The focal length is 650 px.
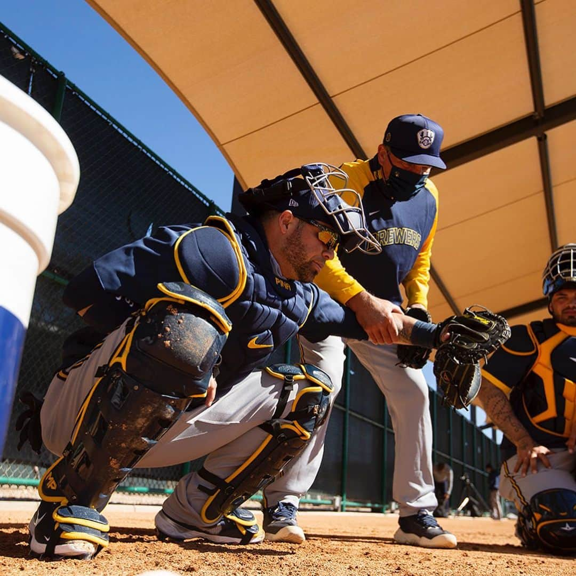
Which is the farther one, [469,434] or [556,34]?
[469,434]

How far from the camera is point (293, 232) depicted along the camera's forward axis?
7.09 feet

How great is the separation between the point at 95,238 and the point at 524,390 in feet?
10.7

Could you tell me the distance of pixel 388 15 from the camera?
16.8ft

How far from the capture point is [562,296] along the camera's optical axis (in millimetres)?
3555

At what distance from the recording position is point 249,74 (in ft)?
17.3

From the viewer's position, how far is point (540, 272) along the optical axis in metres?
9.77

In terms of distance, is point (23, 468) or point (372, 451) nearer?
point (23, 468)

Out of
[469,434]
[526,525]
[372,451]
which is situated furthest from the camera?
[469,434]

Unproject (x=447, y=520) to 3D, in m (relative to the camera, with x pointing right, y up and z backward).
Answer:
(2.77, -4.04, -11.25)

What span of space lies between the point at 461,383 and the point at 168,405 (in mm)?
1212

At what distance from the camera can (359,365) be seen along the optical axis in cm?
1031

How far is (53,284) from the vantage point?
4.63 meters

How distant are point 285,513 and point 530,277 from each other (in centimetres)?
802

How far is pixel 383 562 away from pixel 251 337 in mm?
841

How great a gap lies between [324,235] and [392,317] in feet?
1.71

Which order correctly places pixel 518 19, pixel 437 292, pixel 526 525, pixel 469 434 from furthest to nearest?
1. pixel 469 434
2. pixel 437 292
3. pixel 518 19
4. pixel 526 525

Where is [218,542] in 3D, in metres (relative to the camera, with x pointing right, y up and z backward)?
(-0.26, -0.96, -2.44)

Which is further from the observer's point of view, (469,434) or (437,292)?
(469,434)

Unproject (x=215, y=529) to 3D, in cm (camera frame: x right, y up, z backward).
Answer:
(-27, -91, -245)

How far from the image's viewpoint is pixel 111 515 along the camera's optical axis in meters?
4.35

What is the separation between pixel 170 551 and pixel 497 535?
440cm

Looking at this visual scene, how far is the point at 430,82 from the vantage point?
5.82 metres
